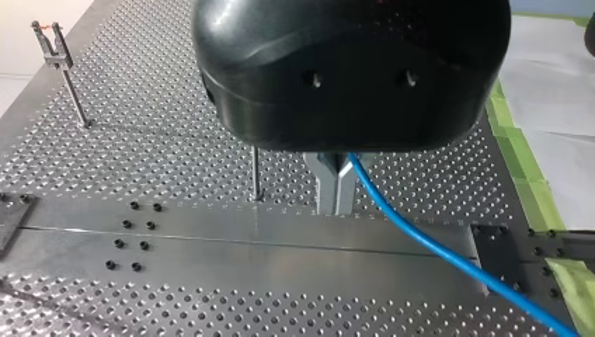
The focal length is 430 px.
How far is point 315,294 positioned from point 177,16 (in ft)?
2.270

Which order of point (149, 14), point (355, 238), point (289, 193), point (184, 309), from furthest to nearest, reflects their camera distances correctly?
1. point (149, 14)
2. point (289, 193)
3. point (355, 238)
4. point (184, 309)

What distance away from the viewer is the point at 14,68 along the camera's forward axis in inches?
70.79

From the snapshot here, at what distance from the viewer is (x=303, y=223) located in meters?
0.561

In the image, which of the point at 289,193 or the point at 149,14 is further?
the point at 149,14

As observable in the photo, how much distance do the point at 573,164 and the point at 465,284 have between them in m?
0.311

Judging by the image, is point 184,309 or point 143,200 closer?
point 184,309

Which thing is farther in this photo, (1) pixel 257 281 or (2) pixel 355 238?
(2) pixel 355 238

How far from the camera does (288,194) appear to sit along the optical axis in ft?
1.951

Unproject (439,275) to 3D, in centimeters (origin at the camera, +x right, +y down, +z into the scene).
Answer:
(16.7, 11.5, 52.0)

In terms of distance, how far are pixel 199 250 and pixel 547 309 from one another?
1.374 ft

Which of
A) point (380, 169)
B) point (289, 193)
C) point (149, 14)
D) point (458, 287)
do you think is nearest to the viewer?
point (458, 287)

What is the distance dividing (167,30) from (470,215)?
67.6 centimetres

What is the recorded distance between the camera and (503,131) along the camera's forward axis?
0.712 metres

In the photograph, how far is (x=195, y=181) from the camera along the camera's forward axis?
1.968 ft

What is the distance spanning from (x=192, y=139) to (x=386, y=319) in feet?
1.269

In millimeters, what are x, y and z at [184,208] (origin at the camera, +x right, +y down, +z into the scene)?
(-157, 36, 568)

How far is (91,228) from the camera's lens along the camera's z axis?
1.764 ft

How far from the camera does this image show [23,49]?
1.730 meters

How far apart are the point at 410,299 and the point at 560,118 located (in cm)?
47.8

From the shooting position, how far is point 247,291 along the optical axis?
49.2cm

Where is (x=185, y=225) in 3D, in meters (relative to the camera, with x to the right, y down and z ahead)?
(-0.150, 0.056, 0.549)

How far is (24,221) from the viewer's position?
53.9 cm
